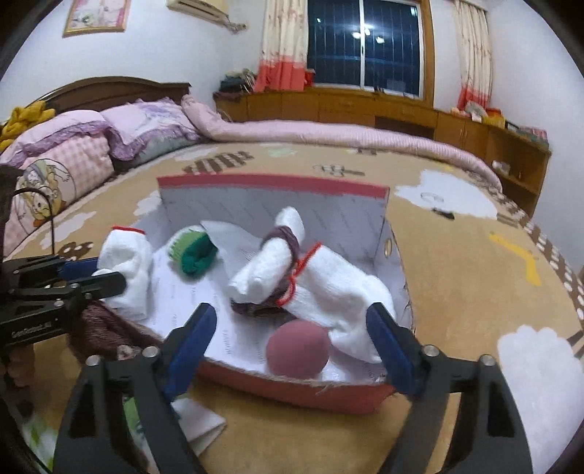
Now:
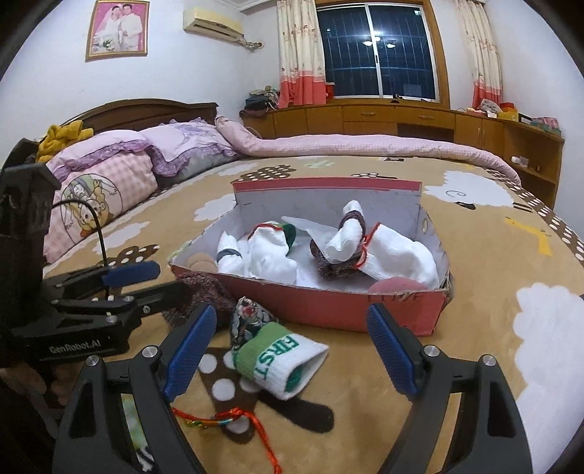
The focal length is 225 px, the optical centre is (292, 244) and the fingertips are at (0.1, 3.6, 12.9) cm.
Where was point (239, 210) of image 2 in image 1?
[164, 209]
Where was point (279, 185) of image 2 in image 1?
[206, 182]
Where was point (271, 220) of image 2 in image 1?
[195, 224]
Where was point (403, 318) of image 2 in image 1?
[327, 402]
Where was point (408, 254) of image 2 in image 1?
[356, 296]
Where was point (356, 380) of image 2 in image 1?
[255, 464]
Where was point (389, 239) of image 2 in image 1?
[331, 269]
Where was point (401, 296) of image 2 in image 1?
[320, 389]
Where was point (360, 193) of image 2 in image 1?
[303, 197]
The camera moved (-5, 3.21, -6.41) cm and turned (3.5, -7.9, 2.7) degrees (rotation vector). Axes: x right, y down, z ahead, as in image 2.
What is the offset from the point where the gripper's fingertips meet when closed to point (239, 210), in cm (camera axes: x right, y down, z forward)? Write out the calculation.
Match in image 1: (164, 209)
Lens distortion: too large to triangulate
Depth by eye ≈ 35.6 cm
Right of the camera ≈ -8.5 cm
Down from the camera ≈ -5.6 cm
From the fingertips = (right, down, depth) − fingertips = (-8.5, -5.6, 35.6) − (0.1, 3.6, 12.9) = (-8.6, -9.2, 22.7) cm
Between the fingers? no
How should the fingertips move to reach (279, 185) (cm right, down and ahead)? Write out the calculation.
Match in image 1: (206, 182)
Lens distortion: too large to triangulate
Depth by eye ≈ 31.2 cm
Right of the camera ≈ -1.8 cm
Down from the camera ≈ -8.4 cm
From the fingertips = (right, down, depth) − fingertips = (-1.8, -8.4, 31.2) − (0.1, 3.6, 12.9) = (-1.9, -12.0, 18.3) cm
Between the fingers? no
